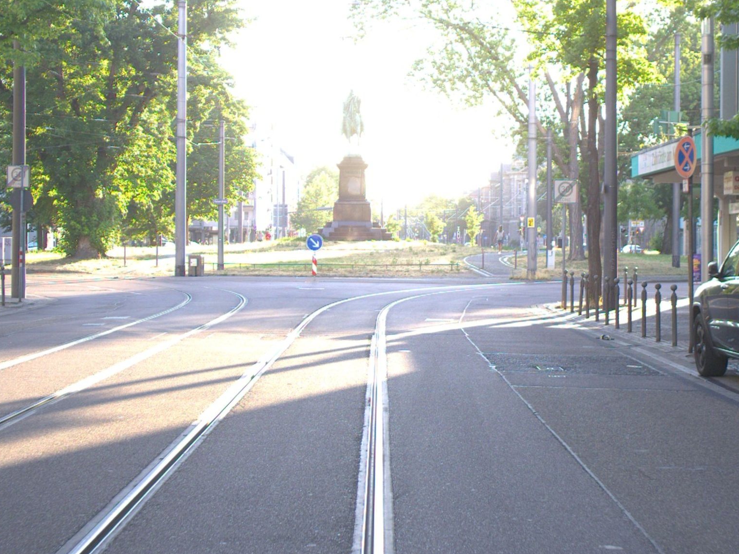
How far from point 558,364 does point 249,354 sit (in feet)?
13.9

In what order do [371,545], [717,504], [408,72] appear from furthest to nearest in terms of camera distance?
[408,72]
[717,504]
[371,545]

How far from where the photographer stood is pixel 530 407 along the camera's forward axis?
15651 millimetres

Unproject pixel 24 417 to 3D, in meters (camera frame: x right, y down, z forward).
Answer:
(-3.02, 1.22, 14.54)

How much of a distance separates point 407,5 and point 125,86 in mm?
14200

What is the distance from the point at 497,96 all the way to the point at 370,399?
201ft

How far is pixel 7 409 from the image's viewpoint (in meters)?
15.0

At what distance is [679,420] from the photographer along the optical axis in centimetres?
1490

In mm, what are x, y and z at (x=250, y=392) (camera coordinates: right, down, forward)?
(-1220, 1179, 16982)

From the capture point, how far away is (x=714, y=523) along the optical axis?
9334 mm

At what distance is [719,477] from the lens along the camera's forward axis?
11.2m

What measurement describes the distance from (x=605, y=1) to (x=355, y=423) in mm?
26980

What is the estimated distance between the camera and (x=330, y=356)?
73.3ft

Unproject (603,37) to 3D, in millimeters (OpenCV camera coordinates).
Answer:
(5519, -5607, 38929)

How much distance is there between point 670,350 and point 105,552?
667 inches

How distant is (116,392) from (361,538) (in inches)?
334

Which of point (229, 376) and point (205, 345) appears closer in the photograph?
point (229, 376)

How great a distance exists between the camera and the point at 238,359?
2147 centimetres

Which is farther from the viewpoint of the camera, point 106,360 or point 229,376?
point 106,360

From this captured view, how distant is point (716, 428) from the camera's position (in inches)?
567

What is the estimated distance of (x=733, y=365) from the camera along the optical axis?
19.6m

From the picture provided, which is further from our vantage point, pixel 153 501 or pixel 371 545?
pixel 153 501

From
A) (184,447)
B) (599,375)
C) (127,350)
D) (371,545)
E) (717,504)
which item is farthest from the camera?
(127,350)
